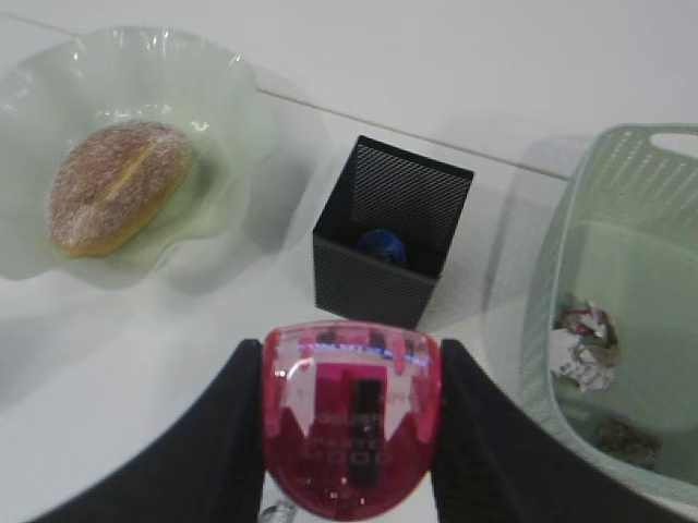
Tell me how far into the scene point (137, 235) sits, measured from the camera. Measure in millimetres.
392 mm
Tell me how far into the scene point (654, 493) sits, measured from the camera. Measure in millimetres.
269 mm
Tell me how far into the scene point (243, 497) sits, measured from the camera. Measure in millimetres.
87 mm
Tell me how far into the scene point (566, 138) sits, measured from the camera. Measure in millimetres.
450 mm
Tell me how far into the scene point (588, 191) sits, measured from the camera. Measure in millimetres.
387 mm
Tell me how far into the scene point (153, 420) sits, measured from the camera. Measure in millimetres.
341 mm
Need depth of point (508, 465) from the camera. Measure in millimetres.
71 mm
